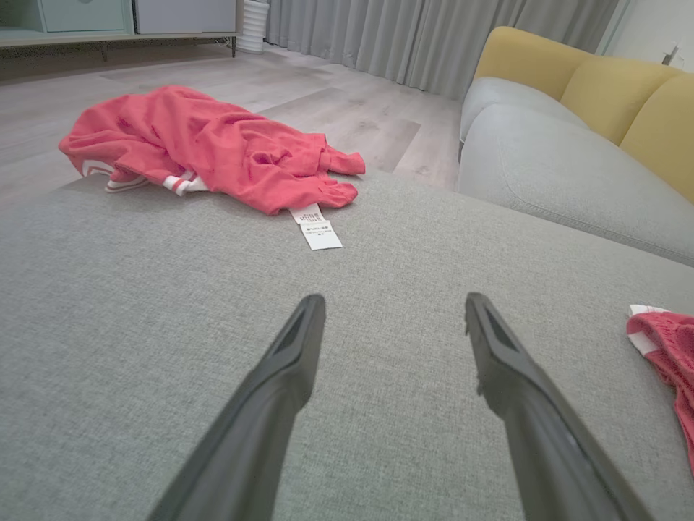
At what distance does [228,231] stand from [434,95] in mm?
3624

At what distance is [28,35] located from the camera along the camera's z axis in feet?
4.891

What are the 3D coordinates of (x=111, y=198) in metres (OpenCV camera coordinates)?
(-0.189, -0.050, 0.309)

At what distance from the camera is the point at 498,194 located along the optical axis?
25.88 inches

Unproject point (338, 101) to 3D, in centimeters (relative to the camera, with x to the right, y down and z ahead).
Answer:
(-4.5, -101.2, 231.2)

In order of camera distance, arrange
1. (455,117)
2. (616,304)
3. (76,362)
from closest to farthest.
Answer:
(76,362), (616,304), (455,117)

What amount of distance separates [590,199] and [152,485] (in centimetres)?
73.3

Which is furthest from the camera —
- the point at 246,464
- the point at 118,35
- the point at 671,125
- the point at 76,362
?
the point at 118,35

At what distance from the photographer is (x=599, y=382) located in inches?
8.12

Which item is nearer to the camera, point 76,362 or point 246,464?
point 246,464

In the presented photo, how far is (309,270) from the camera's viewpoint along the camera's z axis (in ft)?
0.842

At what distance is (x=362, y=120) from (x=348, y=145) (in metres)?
0.496

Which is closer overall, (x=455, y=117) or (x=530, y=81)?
(x=530, y=81)

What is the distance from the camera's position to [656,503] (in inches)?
6.02

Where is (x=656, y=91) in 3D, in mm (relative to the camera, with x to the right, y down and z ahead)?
(1199, -666, 1218)

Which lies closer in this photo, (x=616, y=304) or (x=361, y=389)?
(x=361, y=389)

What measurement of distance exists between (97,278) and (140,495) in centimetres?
13.5

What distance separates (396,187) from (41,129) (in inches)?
53.84

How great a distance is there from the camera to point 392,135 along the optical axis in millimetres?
1954

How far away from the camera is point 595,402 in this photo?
0.637 ft

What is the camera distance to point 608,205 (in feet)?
1.967

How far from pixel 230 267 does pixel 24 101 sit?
66.71 inches

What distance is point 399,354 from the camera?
208 millimetres
